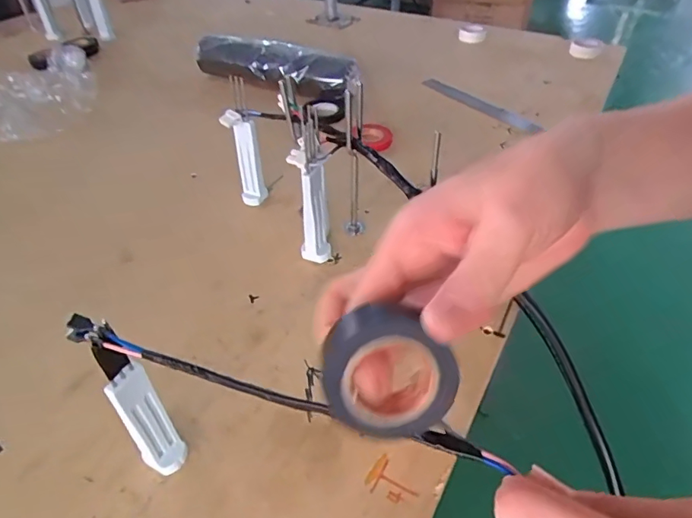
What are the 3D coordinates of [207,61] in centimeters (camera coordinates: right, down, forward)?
(-23.5, -33.6, 85.2)

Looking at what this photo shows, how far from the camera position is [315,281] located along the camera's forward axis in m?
0.478

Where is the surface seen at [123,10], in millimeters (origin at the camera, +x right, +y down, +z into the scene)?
(-554, -620, 1247)

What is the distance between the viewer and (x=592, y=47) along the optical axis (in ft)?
2.915

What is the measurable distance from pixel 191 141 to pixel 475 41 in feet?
1.892

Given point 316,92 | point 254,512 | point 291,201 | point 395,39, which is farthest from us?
point 395,39

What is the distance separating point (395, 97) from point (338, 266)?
0.553 metres

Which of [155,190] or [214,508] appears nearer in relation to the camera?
[214,508]

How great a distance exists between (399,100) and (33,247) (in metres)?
0.670

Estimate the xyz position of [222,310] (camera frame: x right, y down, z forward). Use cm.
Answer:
(-11.2, 4.6, 45.3)

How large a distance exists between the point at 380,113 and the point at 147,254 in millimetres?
546

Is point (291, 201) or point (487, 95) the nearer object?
point (291, 201)

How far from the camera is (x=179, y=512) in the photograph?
322 mm

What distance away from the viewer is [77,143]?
748 mm

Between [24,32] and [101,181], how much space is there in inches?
23.02

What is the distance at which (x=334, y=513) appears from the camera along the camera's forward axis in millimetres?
320

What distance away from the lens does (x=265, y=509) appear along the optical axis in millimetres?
322

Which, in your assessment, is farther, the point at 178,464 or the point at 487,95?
the point at 487,95

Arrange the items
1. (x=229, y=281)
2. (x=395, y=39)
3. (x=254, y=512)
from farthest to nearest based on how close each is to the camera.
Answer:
(x=395, y=39)
(x=229, y=281)
(x=254, y=512)

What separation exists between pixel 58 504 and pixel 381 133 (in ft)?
1.752

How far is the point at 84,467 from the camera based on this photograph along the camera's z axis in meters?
0.343

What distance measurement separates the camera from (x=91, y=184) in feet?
2.561

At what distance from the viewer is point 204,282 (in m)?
0.491
